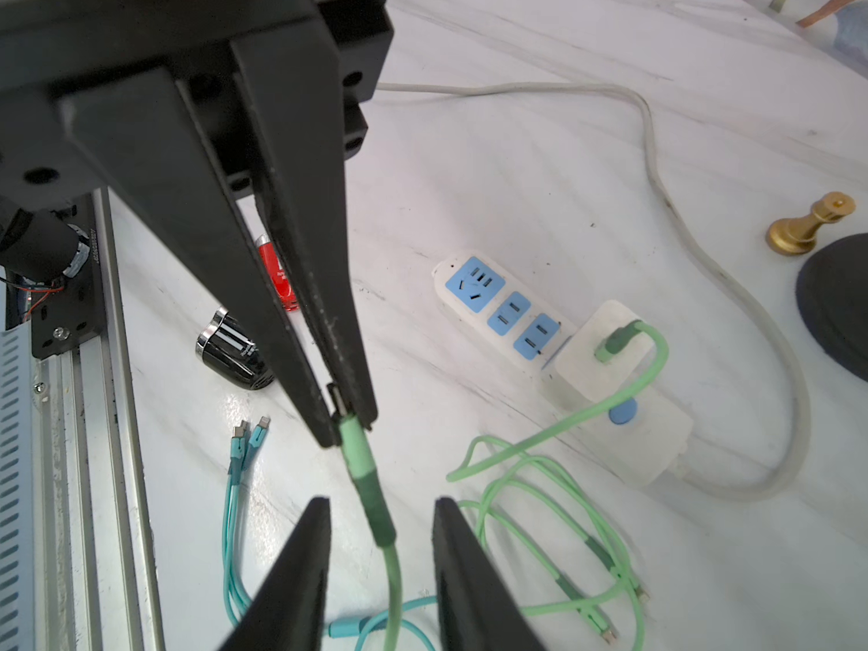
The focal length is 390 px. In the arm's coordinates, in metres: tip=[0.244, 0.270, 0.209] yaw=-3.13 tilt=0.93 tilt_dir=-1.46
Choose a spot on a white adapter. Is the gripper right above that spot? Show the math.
White adapter: at (597, 370)
Spot straight below the gripper: (382, 526)
Offset right in the image ~ 0.102 m
Offset up in the image ~ 0.068 m
Image right, in the arm's axes = (cos(yaw), sin(yaw)) = (cos(-3.13), sin(-3.13)) = (-1.000, -0.012)
Image up, in the arm's axes = (-sin(yaw), cos(yaw)) = (0.012, -1.000)
Move = offset right * image right + offset up * image up = 0.102 * (-1.000, -0.012) + 0.068 * (0.012, -1.000) = (-0.101, -0.069) m
Target = tip + move = (0.244, 0.270) + (-0.101, -0.069) = (0.143, 0.201) m
Distance to move = sqrt((-0.101)**2 + (-0.069)**2) = 0.122 m
Lined up (within 0.02 m)? 0.122 >= 0.02, so no
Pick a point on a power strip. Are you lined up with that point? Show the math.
Power strip: at (504, 316)
Spot straight below the gripper: (382, 526)
Offset right in the image ~ 0.068 m
Offset up in the image ~ 0.124 m
Image right, in the arm's axes = (cos(yaw), sin(yaw)) = (cos(-3.13), sin(-3.13)) = (-1.000, -0.012)
Image up, in the arm's axes = (-sin(yaw), cos(yaw)) = (0.012, -1.000)
Move = offset right * image right + offset up * image up = 0.068 * (-1.000, -0.012) + 0.124 * (0.012, -1.000) = (-0.067, -0.125) m
Target = tip + move = (0.244, 0.270) + (-0.067, -0.125) = (0.177, 0.145) m
Distance to move = sqrt((-0.067)**2 + (-0.125)**2) = 0.142 m
Lined up (within 0.02 m)? 0.142 >= 0.02, so no
